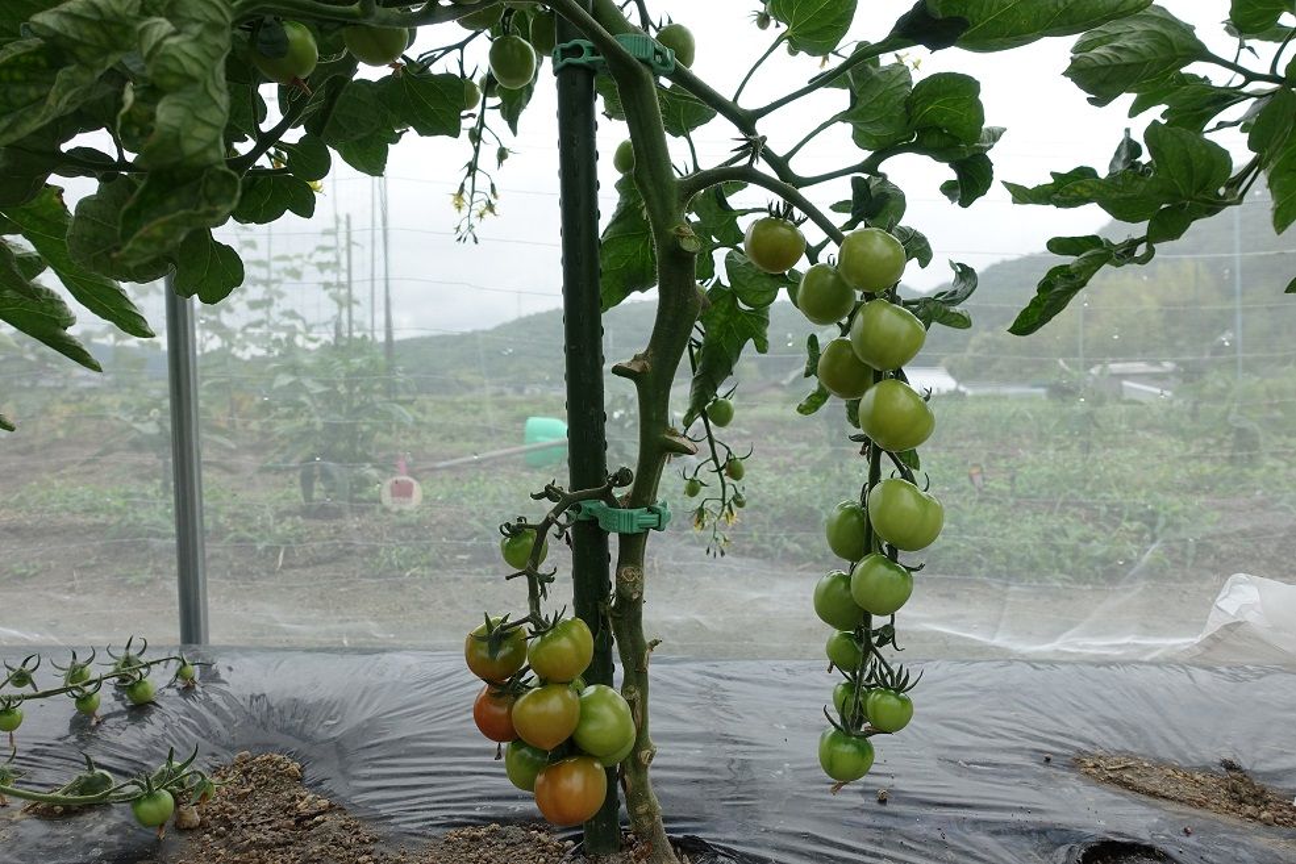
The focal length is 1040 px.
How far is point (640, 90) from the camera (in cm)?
50.4
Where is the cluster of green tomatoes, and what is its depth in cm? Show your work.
Position in the image: (882, 499)
Edge pixels: (854, 234), (870, 767)
Size in pixels = √((870 − 854)² + (767 − 234)²) = 533 px
True size ≈ 24.8 cm
Depth = focal length × true size / size in pixels = 1040 × 24.8 / 533 = 48.4 cm
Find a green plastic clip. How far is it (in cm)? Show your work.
Position in the image: (628, 42)
Edge pixels: (554, 54), (674, 53)
Size in pixels = √((674 − 554)² + (54 − 53)²) = 120 px
True size ≈ 5.7 cm
Depth = focal length × true size / size in pixels = 1040 × 5.7 / 120 = 49.4 cm
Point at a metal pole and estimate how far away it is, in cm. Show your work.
Position in the image: (187, 466)
Edge pixels: (169, 274), (195, 642)
Size in pixels = √((195 − 169)² + (642 − 274)²) = 369 px
True size ≈ 44.6 cm
Depth = focal length × true size / size in pixels = 1040 × 44.6 / 369 = 125.7 cm
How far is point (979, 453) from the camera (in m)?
1.64
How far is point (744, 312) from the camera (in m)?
0.62
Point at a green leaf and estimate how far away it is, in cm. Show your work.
Position in the image: (724, 343)
Edge pixels: (686, 426), (737, 295)
Size in pixels = √((737 − 686)² + (426 − 295)²) = 141 px
True size ≈ 8.4 cm
Depth = focal length × true size / size in pixels = 1040 × 8.4 / 141 = 62.0 cm
